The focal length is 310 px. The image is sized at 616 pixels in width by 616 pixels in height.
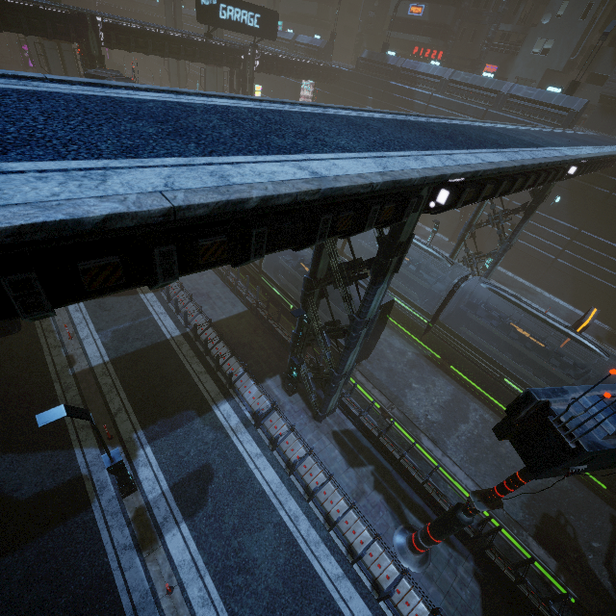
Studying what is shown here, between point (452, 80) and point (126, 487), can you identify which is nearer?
point (126, 487)

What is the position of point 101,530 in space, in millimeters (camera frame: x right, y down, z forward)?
(-6818, 7359, 10172)

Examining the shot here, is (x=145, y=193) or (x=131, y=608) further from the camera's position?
(x=131, y=608)

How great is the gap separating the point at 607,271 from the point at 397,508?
27108mm

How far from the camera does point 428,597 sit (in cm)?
1047

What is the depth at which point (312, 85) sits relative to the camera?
41.8 meters

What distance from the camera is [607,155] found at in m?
13.4

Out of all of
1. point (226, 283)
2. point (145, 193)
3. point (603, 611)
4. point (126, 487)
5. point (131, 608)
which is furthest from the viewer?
point (226, 283)

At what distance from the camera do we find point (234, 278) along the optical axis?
19781 mm

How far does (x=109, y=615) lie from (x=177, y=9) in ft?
192

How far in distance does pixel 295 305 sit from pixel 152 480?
34.8ft

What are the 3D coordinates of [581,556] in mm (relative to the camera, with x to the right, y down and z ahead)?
(11856, 10773, 13336)

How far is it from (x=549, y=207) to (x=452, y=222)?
8.51m

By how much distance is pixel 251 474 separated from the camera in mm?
12336

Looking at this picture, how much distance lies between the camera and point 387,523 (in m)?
11.9

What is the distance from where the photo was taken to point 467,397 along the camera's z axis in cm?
1892

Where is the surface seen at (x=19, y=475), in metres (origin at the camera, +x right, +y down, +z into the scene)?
(-10.17, 5.93, 10.87)

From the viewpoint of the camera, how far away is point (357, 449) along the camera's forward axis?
13.9 meters

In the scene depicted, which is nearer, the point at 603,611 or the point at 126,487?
the point at 126,487

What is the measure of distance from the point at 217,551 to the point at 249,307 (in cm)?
1219

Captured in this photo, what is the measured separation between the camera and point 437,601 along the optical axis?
34.2 feet

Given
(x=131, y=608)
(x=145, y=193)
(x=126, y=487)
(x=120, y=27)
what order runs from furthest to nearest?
(x=120, y=27) → (x=126, y=487) → (x=131, y=608) → (x=145, y=193)

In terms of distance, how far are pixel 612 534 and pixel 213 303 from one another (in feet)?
76.6
